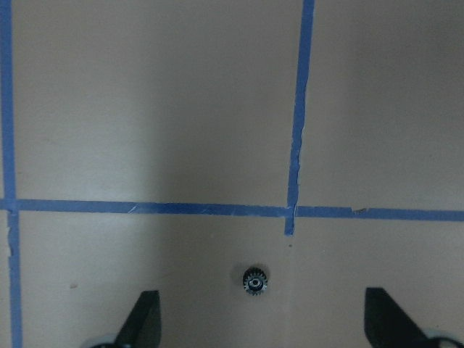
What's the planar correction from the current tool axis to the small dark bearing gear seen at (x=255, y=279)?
0.7 cm right, 4.9 cm down
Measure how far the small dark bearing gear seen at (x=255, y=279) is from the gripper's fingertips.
14.2 cm
